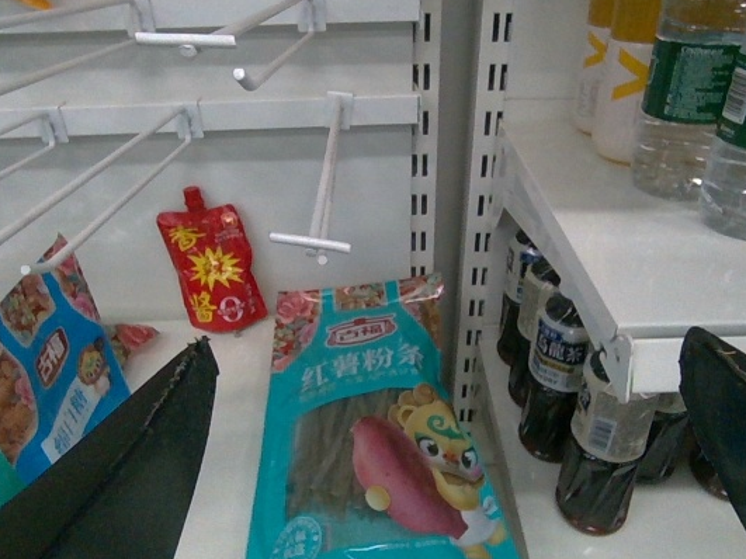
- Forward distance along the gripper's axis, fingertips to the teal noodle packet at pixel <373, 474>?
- 21.4cm.
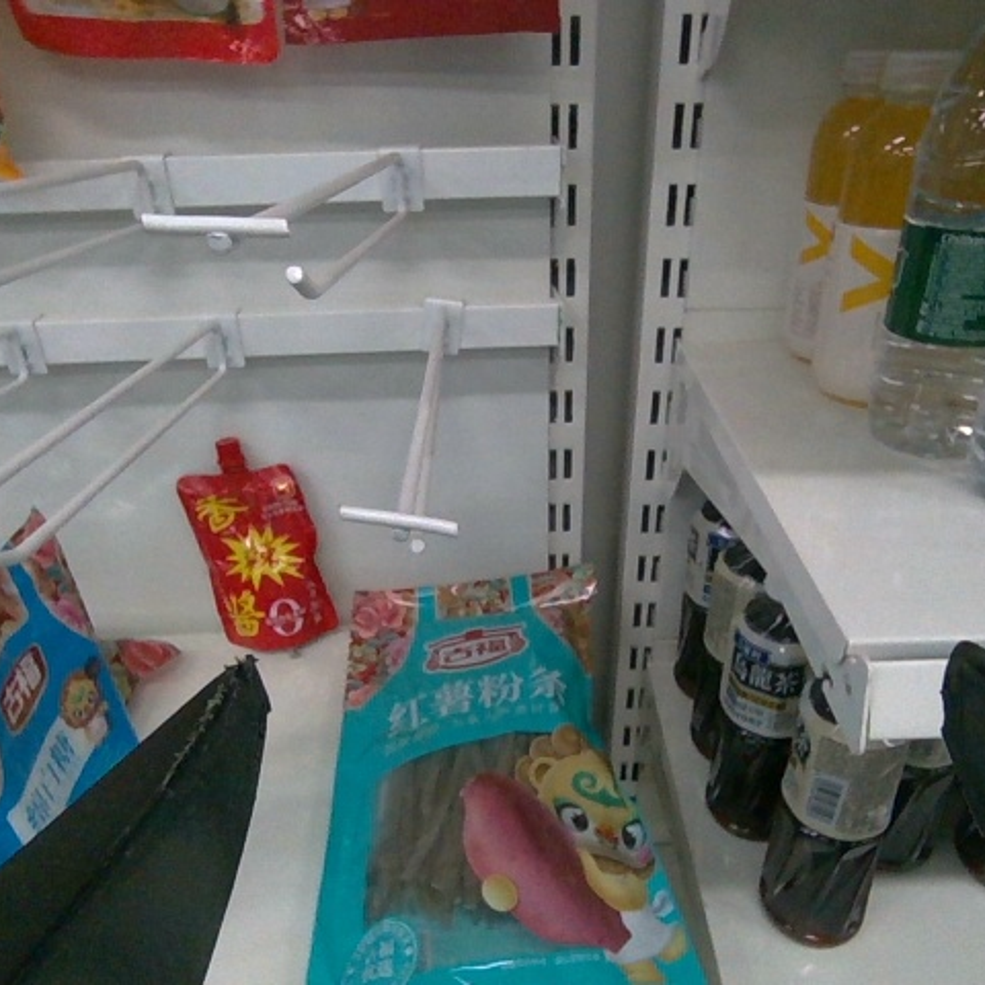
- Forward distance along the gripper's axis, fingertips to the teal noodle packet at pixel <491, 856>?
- 21.4cm.
